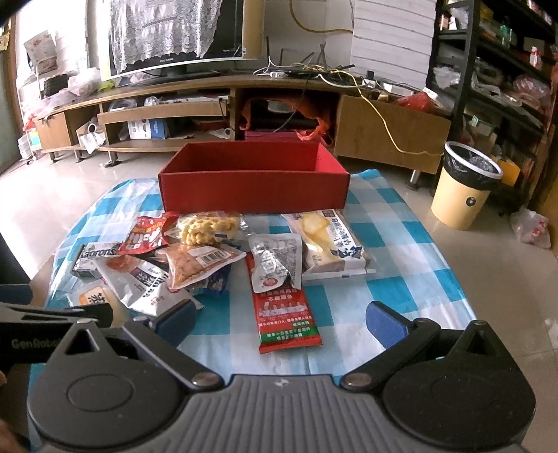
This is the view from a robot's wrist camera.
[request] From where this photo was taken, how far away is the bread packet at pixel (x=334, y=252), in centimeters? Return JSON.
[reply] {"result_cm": 31.1}
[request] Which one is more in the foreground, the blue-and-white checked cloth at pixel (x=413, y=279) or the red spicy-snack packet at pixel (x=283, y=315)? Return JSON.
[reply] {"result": "red spicy-snack packet"}
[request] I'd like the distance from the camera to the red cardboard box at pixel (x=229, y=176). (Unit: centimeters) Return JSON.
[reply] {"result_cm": 35.3}
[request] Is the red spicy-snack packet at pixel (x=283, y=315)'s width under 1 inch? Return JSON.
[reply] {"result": false}
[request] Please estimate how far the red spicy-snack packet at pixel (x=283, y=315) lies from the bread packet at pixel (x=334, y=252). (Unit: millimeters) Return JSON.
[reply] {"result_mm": 102}
